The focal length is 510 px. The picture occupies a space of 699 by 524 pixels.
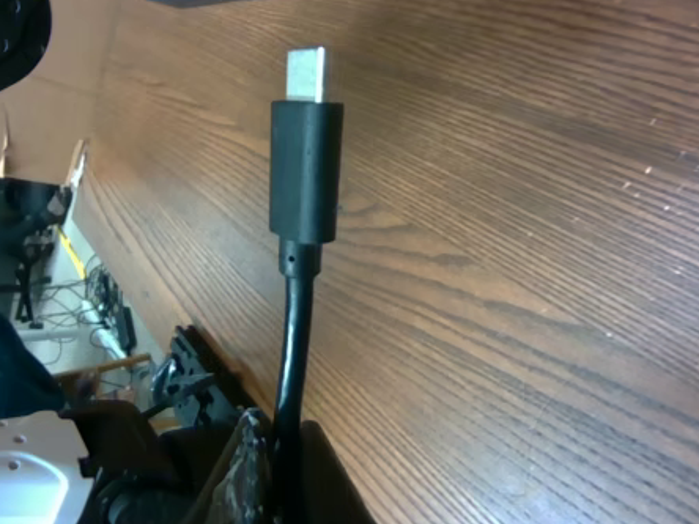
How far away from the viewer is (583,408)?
0.27 metres

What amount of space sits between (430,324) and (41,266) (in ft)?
12.72

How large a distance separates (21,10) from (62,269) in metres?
3.81

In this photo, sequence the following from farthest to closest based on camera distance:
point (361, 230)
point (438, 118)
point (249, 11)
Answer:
point (249, 11) → point (361, 230) → point (438, 118)

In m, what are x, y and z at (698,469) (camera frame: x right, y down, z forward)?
(0.151, 0.091, 0.240)

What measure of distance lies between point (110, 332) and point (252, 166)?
287.4cm

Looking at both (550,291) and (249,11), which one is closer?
(550,291)

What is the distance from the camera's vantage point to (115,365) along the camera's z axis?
2571 mm

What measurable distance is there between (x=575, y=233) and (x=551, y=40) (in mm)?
107

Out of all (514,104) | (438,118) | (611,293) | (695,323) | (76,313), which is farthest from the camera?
(76,313)

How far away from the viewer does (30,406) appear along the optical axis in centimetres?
171.3

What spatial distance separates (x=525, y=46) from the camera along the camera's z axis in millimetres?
299

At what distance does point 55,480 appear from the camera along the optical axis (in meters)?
0.27

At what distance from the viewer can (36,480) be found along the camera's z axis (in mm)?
259

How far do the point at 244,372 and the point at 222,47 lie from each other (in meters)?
0.32

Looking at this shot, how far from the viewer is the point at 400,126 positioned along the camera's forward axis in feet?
1.16

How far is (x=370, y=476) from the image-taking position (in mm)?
359

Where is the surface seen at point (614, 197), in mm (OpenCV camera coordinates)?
(129, -32, 266)

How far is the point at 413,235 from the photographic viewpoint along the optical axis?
1.126 ft

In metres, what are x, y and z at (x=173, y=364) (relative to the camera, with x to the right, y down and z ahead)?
(-0.177, 0.103, 0.499)

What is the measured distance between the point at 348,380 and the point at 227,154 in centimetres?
25.4

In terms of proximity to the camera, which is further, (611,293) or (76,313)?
(76,313)

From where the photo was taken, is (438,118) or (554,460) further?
(438,118)
